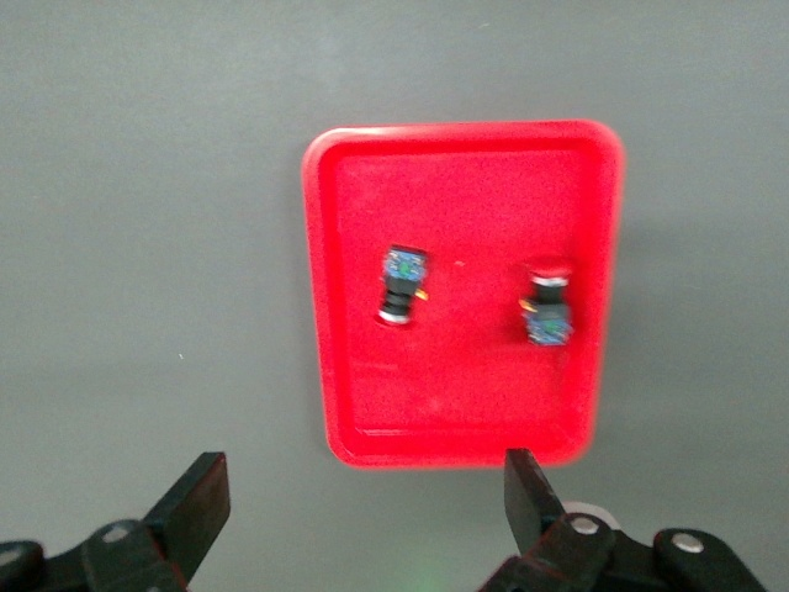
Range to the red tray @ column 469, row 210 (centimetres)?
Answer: 43.6 cm
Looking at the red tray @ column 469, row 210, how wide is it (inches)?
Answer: 10.7 in
